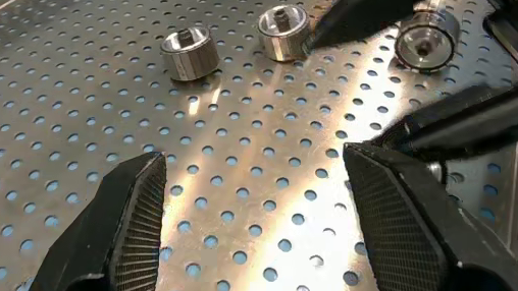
Query: A puck slides from the grey perforated steel tray seen at [30, 82] horizontally toward the right border of the image. Will it go over the image's central vertical line?
Result: Yes
Query: Compared with the right side of the image, does the left side show more or less of the grey perforated steel tray seen at [30, 82]?
Result: More
